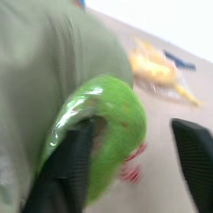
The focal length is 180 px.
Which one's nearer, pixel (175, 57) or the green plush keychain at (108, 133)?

the green plush keychain at (108, 133)

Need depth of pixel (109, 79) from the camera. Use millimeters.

105 mm

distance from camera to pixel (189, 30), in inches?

21.6 in

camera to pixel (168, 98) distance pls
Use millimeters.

331 mm

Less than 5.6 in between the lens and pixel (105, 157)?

yes

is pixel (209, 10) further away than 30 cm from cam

yes

